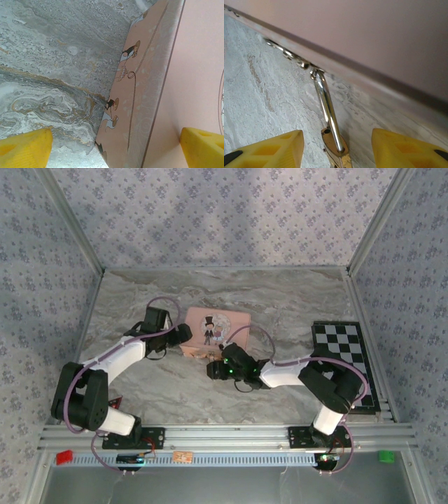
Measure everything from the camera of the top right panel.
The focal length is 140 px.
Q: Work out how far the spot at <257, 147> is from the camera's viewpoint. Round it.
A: 7 cm
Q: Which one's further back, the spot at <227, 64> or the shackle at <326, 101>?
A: The spot at <227, 64>
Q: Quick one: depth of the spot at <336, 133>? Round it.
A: 9 cm
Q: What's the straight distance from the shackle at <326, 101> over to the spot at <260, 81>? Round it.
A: 15 cm
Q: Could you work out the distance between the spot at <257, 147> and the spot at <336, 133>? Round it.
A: 4 cm
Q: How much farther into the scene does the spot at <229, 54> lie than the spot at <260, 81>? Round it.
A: 7 cm
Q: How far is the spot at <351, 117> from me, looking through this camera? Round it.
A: 11 cm
